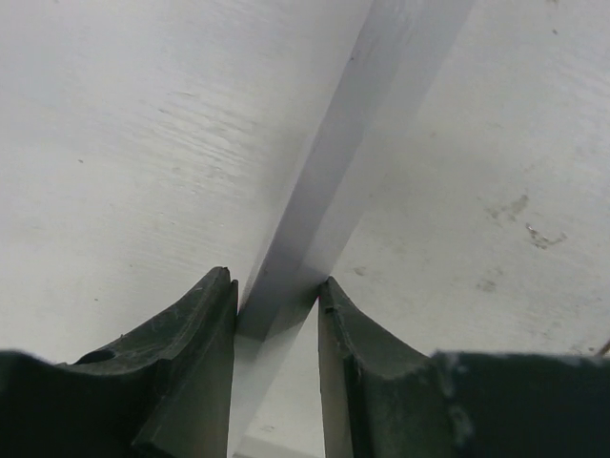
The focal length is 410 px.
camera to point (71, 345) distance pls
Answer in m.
0.234
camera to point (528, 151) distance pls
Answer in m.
0.170
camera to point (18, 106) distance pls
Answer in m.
0.168
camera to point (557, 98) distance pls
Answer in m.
0.160
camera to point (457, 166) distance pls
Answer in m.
0.174
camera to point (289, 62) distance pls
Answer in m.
0.157
